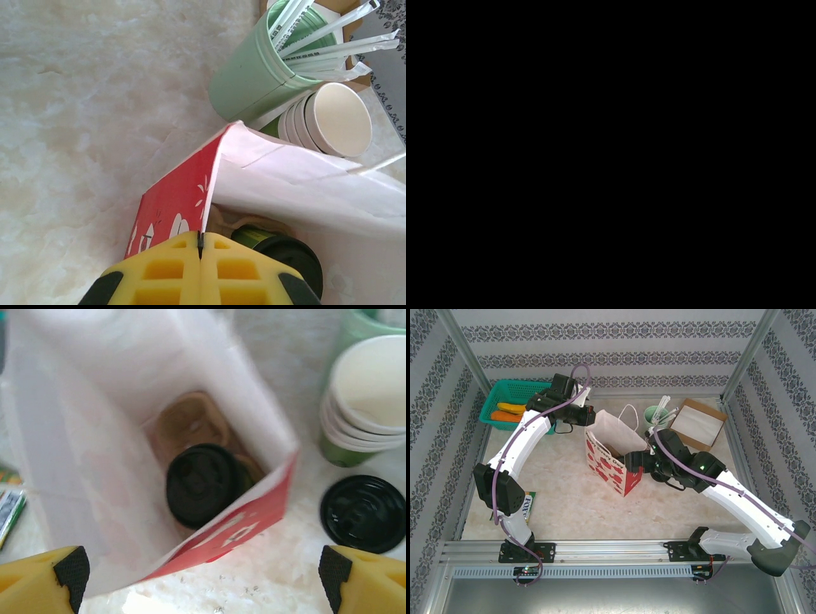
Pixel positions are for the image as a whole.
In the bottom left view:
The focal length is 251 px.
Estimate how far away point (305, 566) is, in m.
0.31
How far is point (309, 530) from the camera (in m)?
0.32
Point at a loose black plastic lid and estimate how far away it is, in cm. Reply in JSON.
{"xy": [361, 512], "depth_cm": 29.6}
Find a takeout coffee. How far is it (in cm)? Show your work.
Pixel: (203, 484)
Opposite edges: (169, 507), (233, 455)
Size in the image = √((233 - 169)² + (507 - 455)²) = 82 px
Physical size ≈ 8.1 cm
Distance = focal length · physical size / size in the image = 251 · 8.1 / 82 = 24.8 cm
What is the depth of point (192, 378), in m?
0.31
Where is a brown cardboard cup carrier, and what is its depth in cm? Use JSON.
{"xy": [190, 422], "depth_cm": 37.3}
